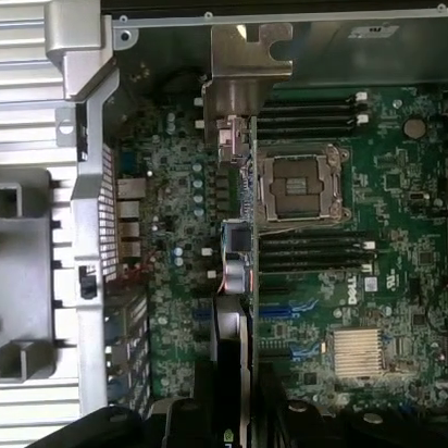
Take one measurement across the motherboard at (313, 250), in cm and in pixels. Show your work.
True size ≈ 29.8 cm
Endpoints: (126, 254), (446, 248)
Apparent size = √((446 − 126)² + (254 − 248)²) = 320 px
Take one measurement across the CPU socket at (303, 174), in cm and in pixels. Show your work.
True size ≈ 6.5 cm
Endpoints: (303, 149), (305, 220)
Apparent size = √((305 − 303)² + (220 − 149)²) = 71 px
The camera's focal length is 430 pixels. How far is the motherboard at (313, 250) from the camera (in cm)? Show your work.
Distance from the camera = focal length × true size ÷ apparent size = 430 × 29.8 ÷ 320 = 40.0 cm
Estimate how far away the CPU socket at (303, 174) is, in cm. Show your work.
Distance from the camera = focal length × true size ÷ apparent size = 430 × 6.5 ÷ 71 = 39.4 cm
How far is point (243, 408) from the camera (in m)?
0.152
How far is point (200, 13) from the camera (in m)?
0.250
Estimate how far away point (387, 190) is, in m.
0.400
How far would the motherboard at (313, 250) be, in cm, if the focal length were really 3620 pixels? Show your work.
Distance from the camera = focal length × true size ÷ apparent size = 3620 × 29.8 ÷ 320 = 337.1 cm
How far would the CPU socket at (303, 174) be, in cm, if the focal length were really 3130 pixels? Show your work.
Distance from the camera = focal length × true size ÷ apparent size = 3130 × 6.5 ÷ 71 = 286.5 cm
